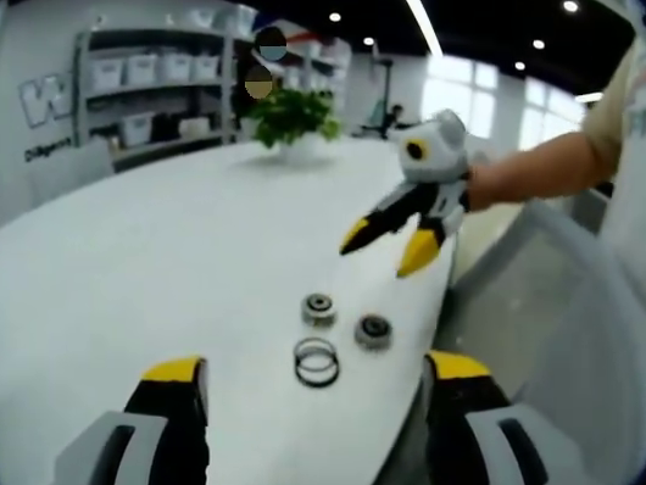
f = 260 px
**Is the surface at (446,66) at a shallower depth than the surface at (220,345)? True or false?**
false

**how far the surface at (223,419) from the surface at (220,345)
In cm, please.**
8.9

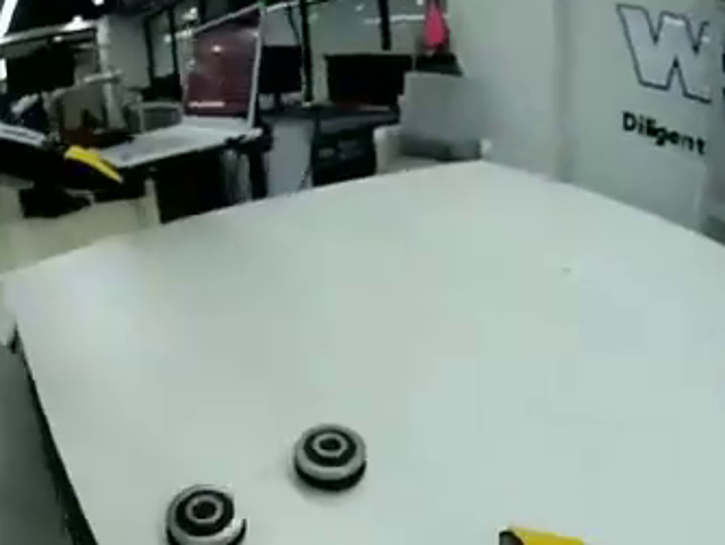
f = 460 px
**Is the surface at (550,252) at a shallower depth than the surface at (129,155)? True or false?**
true

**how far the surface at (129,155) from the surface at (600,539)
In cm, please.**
76.3

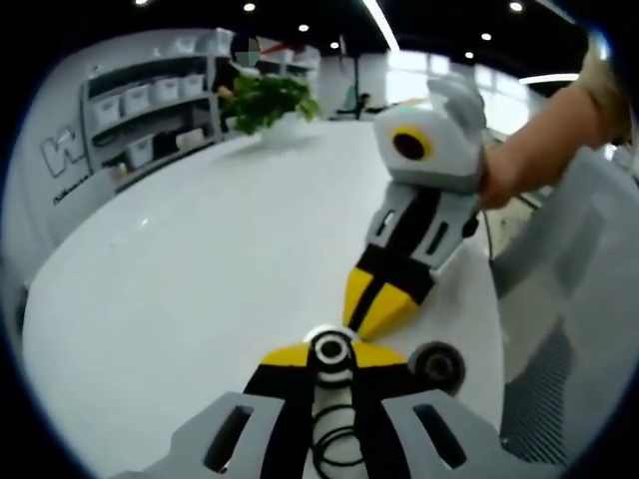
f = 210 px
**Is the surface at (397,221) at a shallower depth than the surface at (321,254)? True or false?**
true

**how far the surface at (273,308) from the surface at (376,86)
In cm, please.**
469.4

